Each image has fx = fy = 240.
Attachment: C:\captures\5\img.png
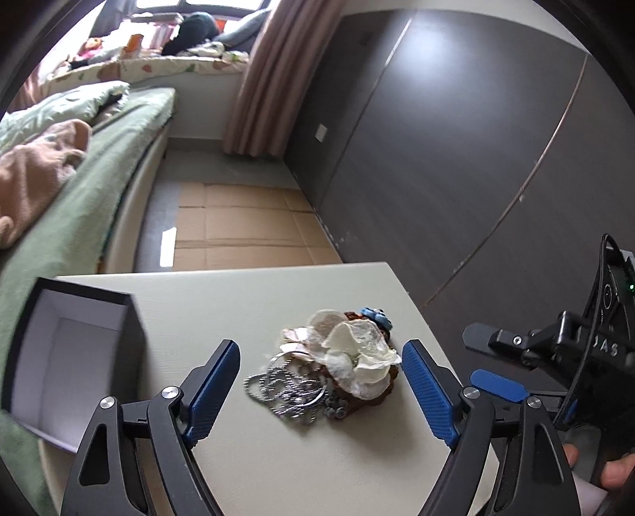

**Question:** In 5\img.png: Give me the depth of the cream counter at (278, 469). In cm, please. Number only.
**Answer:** 13.8

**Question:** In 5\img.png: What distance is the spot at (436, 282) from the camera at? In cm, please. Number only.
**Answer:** 65.3

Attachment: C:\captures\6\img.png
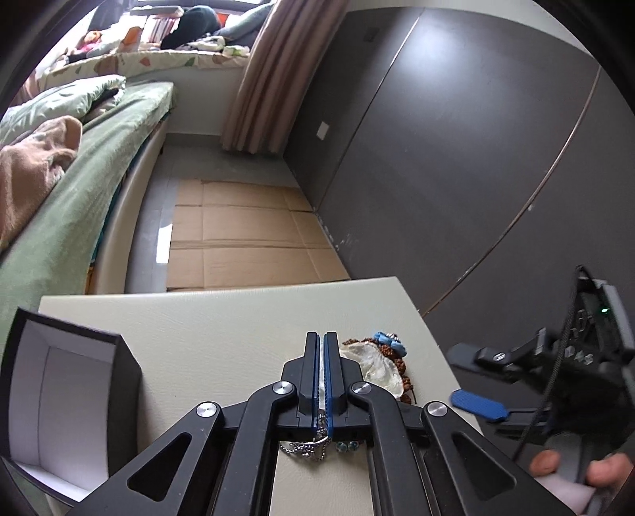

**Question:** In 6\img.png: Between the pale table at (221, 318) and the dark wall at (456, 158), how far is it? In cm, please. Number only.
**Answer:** 68.6

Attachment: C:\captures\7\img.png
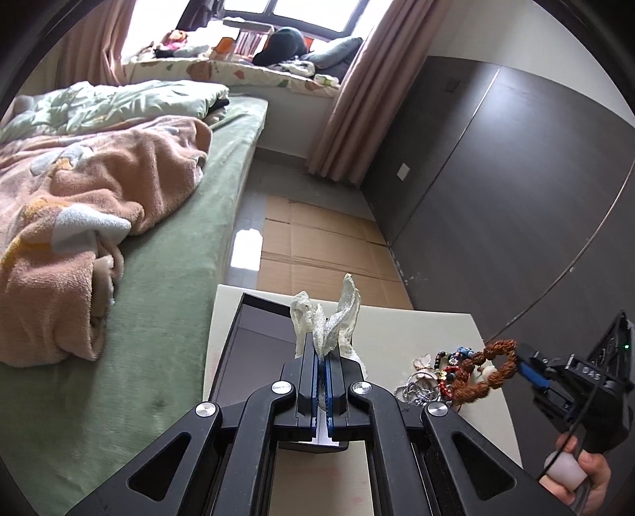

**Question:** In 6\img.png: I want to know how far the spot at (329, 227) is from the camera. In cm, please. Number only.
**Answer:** 111.2

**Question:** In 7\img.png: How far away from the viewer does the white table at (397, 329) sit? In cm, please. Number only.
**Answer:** 32.1

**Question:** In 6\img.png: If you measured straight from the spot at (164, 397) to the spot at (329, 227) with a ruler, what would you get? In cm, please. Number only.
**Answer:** 103.5

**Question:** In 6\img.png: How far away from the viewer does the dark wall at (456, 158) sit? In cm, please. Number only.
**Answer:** 54.6

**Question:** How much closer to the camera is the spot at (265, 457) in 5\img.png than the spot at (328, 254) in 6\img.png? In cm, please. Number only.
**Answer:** 89.4

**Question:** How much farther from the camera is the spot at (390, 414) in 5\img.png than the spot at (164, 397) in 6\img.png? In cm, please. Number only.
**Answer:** 6.1

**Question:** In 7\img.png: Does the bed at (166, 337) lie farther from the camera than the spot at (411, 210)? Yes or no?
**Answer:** no

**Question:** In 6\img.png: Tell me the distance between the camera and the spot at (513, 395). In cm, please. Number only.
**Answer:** 41.9

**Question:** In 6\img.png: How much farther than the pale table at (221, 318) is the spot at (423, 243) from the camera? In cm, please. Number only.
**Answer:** 47.7

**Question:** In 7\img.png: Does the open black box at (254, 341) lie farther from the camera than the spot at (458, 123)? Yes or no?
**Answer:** no

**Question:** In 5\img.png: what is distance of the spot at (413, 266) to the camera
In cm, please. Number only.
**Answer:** 72.6

